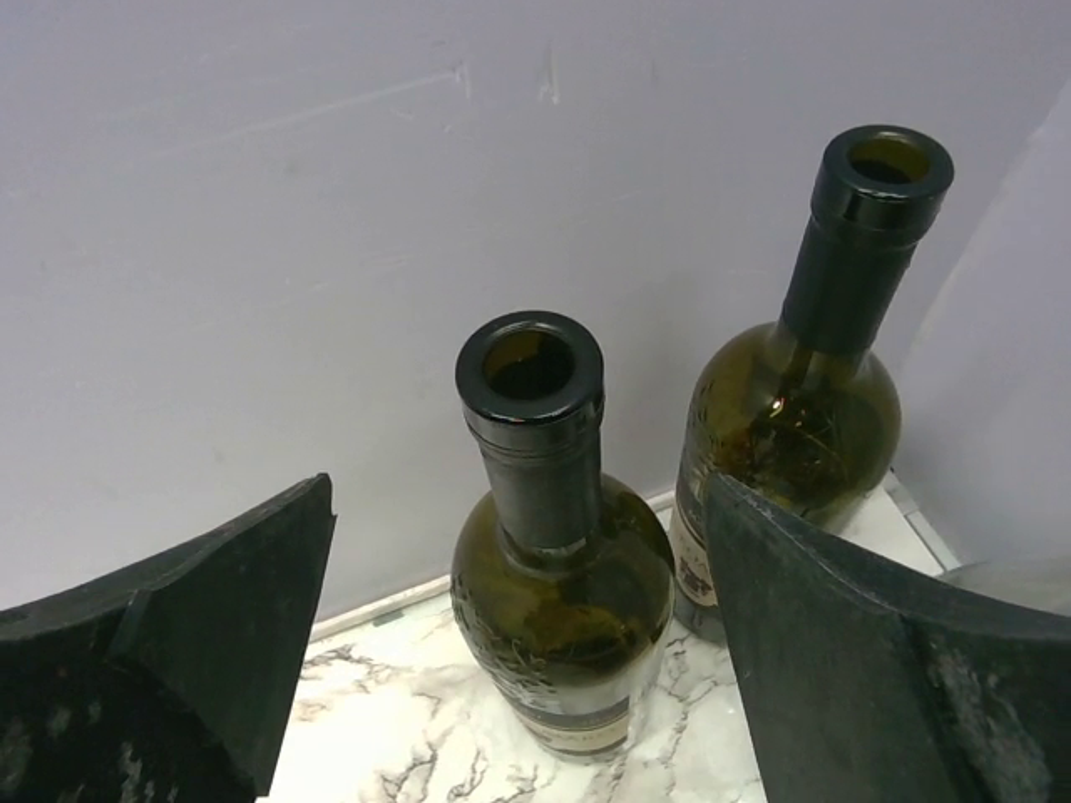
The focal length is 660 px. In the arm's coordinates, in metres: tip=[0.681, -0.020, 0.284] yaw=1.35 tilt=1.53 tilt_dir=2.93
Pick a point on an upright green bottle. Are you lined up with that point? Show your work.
Upright green bottle: pixel (561, 619)
Where the gripper would land if lowered straight down: (515, 492)
Offset right in the image ≈ 0.007 m
Offset up in the image ≈ -0.009 m
Image right, in the arm's axes = (cos(yaw), sin(yaw)) = (cos(1.35), sin(1.35)) = (0.219, 0.976)
Image up, in the arm's axes = (-sin(yaw), cos(yaw)) = (-0.976, 0.219)
Move = offset right × image right + offset up × image up = 0.007 × (0.219, 0.976) + (-0.009) × (-0.976, 0.219) = (0.010, 0.005) m
Goal = tip + move = (0.681, -0.020) + (0.010, 0.005) = (0.691, -0.015) m
Length of the move = √(0.010² + 0.005²) = 0.011 m
Lined up (within 0.02 m)? 0.011 < 0.02, so yes
